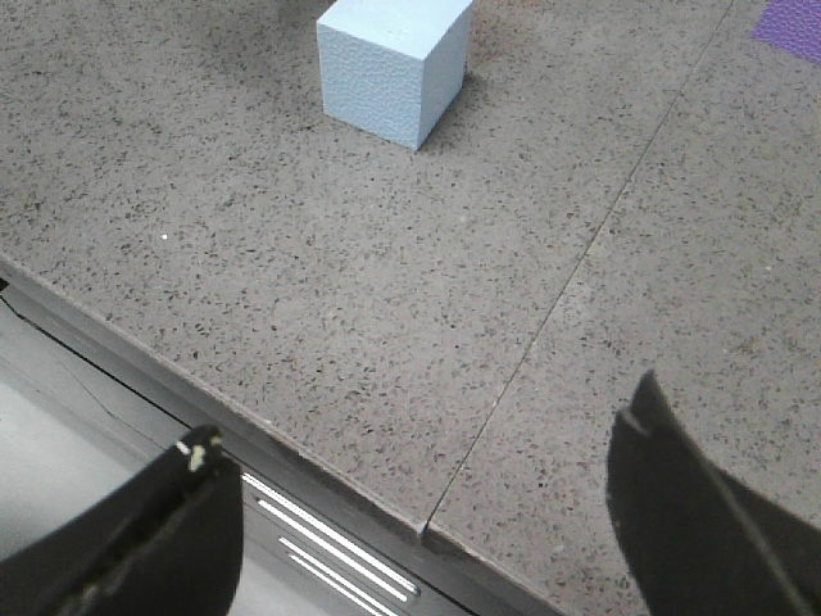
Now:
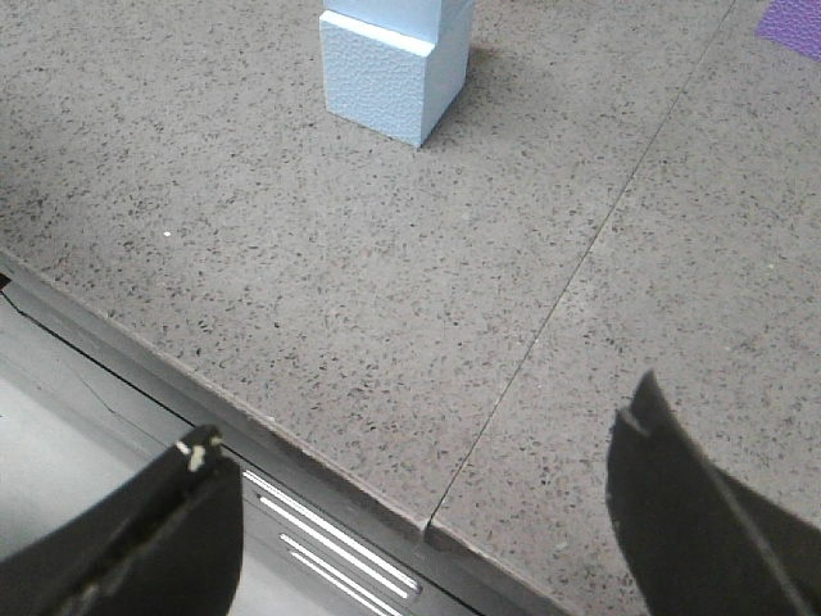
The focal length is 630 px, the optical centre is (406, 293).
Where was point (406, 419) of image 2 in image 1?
[403, 421]
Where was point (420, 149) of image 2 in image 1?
[417, 152]
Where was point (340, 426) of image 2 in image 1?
[337, 429]
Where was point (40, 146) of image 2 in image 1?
[38, 150]
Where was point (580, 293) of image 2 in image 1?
[577, 295]
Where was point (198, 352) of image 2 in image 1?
[195, 355]
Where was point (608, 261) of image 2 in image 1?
[605, 263]
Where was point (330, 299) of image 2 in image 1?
[327, 302]
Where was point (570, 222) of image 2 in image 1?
[567, 225]
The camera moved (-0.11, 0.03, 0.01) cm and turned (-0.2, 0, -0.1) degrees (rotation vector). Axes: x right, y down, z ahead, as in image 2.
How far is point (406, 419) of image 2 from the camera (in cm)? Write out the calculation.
Same point in image 1: (403, 421)
Lens distortion: small
With the camera's turn undone = (403, 421) rotated by (0.2, 0, 0.1) degrees = (403, 419)
Disparity in x = 403 − 406 = -3 px, too small to triangulate
Depth by eye ≈ 26.6 cm
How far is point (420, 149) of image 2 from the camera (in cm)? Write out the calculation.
Same point in image 1: (417, 152)
Lens distortion: small
With the camera's turn undone = (417, 152) rotated by (0.2, 0, 0.1) degrees = (417, 150)
Disparity in x = 417 − 420 = -3 px, too small to triangulate
Depth by eye ≈ 34.9 cm
